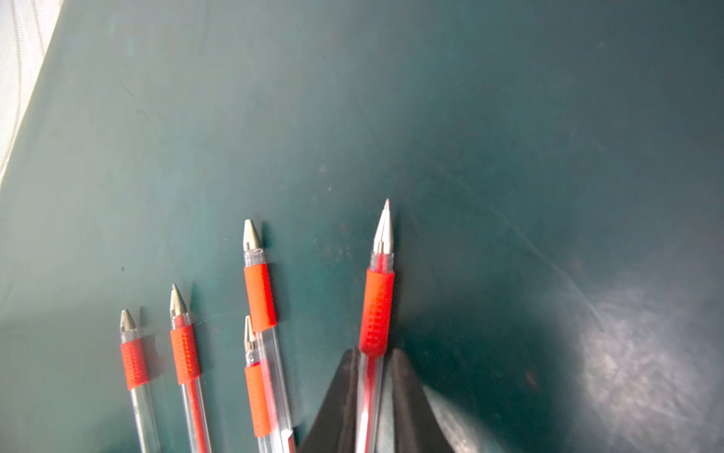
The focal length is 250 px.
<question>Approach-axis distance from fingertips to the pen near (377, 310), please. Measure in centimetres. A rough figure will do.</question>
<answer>1cm</answer>
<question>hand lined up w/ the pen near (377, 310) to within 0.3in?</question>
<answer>no</answer>
